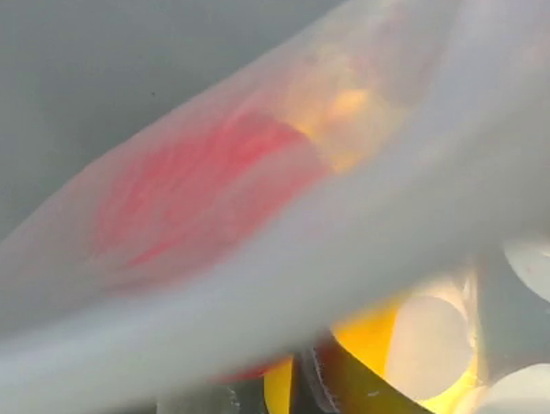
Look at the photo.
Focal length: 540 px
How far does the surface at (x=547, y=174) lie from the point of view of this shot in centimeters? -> 27.4
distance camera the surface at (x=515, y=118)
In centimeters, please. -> 27.5
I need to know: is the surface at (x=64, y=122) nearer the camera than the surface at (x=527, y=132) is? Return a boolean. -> True
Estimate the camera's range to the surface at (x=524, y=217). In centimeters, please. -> 26.8
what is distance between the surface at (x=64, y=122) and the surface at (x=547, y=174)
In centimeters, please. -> 23.0
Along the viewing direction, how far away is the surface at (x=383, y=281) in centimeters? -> 24.6
